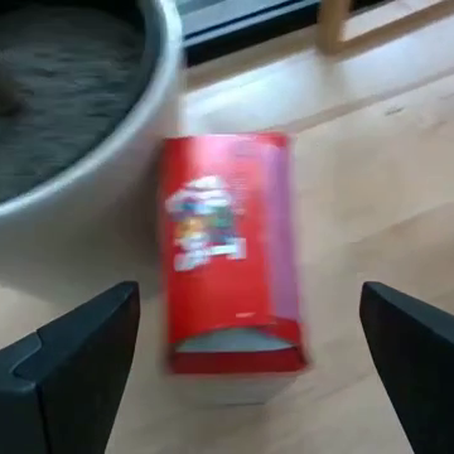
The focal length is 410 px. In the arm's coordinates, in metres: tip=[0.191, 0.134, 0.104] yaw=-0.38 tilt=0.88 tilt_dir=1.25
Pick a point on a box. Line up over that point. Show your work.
Box: pixel (236, 351)
Spot straight below the gripper: (256, 302)
Offset right in the picture ≈ -0.005 m
Offset up in the picture ≈ -0.014 m
Picture right, in the arm's axes = (cos(yaw), sin(yaw)) = (cos(-0.38), sin(-0.38)) = (0.929, -0.371)
Picture up, in the arm's axes = (-sin(yaw), cos(yaw)) = (0.371, 0.929)
Move = offset right × picture right + offset up × picture up = -0.005 × (0.929, -0.371) + (-0.014) × (0.371, 0.929) = (-0.010, -0.011) m
Goal = tip + move = (0.191, 0.134) + (-0.010, -0.011) = (0.181, 0.123) m
Length of the move = √((-0.010)² + (-0.011)²) = 0.015 m
Lined up before the move (within 0.02 m)? 0.015 < 0.02, so yes
